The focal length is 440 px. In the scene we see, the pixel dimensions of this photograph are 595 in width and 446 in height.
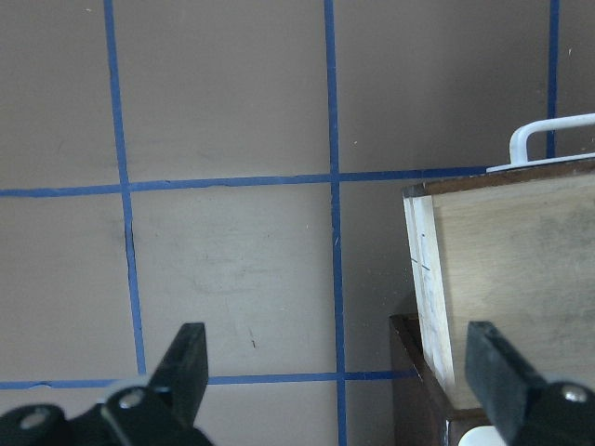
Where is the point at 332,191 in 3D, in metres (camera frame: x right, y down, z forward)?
(0.031, -0.034, 0.486)

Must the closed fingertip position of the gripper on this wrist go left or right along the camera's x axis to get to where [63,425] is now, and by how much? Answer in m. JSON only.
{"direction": "left", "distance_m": 0.065}

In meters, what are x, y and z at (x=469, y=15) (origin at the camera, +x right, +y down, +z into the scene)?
(0.176, -0.220, 0.461)

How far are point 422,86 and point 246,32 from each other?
0.651 ft

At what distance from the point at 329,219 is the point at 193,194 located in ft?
0.509

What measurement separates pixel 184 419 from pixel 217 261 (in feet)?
1.274

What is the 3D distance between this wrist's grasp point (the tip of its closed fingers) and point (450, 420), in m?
0.194

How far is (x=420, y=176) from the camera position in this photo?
18.98 inches

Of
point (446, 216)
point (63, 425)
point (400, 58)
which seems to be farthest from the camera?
point (400, 58)

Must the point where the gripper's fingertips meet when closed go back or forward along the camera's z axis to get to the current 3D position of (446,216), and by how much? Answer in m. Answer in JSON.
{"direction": "forward", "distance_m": 0.208}

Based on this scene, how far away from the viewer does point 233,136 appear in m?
0.480

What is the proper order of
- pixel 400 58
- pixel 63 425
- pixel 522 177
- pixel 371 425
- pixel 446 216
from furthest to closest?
pixel 371 425 > pixel 400 58 > pixel 446 216 > pixel 522 177 > pixel 63 425

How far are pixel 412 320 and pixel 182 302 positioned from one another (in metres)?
0.263

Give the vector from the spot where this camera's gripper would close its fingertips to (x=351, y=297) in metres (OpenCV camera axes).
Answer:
(0.043, 0.048, 0.341)

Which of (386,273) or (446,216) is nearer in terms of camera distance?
(446,216)

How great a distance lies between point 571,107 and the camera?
1.544ft

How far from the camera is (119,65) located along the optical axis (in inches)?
18.62

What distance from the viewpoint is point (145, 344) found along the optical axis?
512mm

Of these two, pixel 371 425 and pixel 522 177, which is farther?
pixel 371 425

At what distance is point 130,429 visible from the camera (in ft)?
0.285

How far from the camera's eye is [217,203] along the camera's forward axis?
0.490 meters

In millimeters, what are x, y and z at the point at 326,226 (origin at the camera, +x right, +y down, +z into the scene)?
(25, 5, 491)

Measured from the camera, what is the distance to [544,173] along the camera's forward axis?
31.0 cm

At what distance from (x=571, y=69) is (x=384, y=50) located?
20.2 cm

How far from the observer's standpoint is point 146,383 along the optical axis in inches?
4.34

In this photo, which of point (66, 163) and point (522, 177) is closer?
point (522, 177)
